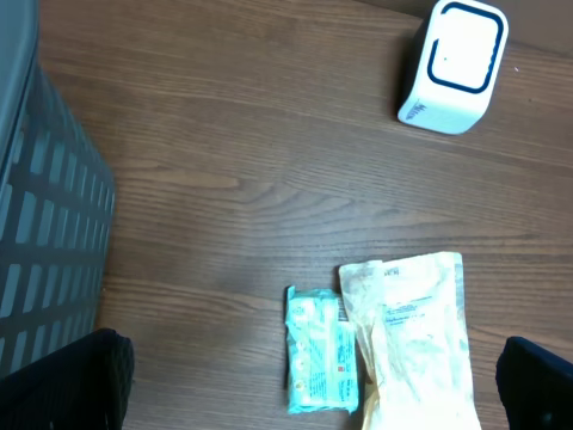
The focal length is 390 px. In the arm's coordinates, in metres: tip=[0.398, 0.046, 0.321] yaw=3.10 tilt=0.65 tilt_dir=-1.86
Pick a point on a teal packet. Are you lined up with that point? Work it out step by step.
Teal packet: at (322, 380)
Spot straight below the gripper: (253, 297)
Gap right in the picture ≈ 0.071 m
Gap up in the picture ≈ -0.080 m
Picture right, in the arm's axes = (cos(yaw), sin(yaw)) = (cos(3.10), sin(3.10)) = (-0.999, 0.042)
Picture up, in the arm's axes = (-sin(yaw), cos(yaw)) = (-0.042, -0.999)
Move = gap right × picture right + gap up × picture up = 0.071 × (-0.999, 0.042) + (-0.080) × (-0.042, -0.999) = (-0.068, 0.083) m
Goal = tip + move = (0.398, 0.046) + (-0.068, 0.083) = (0.330, 0.129) m
Distance to move = √((-0.068)² + 0.083²) = 0.107 m
Lined up (within 0.02 m)? 0.107 ≥ 0.02, so no
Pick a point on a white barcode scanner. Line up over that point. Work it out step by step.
White barcode scanner: at (460, 40)
Spot straight below the gripper: (253, 297)
Gap right in the picture ≈ 0.206 m
Gap up in the picture ≈ 0.275 m
Picture right, in the arm's axes = (cos(yaw), sin(yaw)) = (cos(3.10), sin(3.10)) = (-0.999, 0.042)
Picture up, in the arm's axes = (-sin(yaw), cos(yaw)) = (-0.042, -0.999)
Move = gap right × picture right + gap up × picture up = 0.206 × (-0.999, 0.042) + 0.275 × (-0.042, -0.999) = (-0.217, -0.266) m
Goal = tip + move = (0.398, 0.046) + (-0.217, -0.266) = (0.181, -0.220) m
Distance to move = √((-0.217)² + (-0.266)²) = 0.343 m
Lined up to begin with (within 0.02 m)? 0.343 ≥ 0.02, so no
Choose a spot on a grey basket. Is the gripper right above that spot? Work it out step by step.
Grey basket: at (22, 180)
Spot straight below the gripper: (253, 297)
Gap right in the picture ≈ -0.121 m
Gap up in the picture ≈ 0.062 m
Picture right, in the arm's axes = (cos(yaw), sin(yaw)) = (cos(3.10), sin(3.10)) = (-0.999, 0.042)
Picture up, in the arm's axes = (-sin(yaw), cos(yaw)) = (-0.042, -0.999)
Move = gap right × picture right + gap up × picture up = -0.121 × (-0.999, 0.042) + 0.062 × (-0.042, -0.999) = (0.118, -0.067) m
Goal = tip + move = (0.398, 0.046) + (0.118, -0.067) = (0.516, -0.021) m
Distance to move = √(0.118² + (-0.067)²) = 0.136 m
Lined up (within 0.02 m)? 0.136 ≥ 0.02, so no
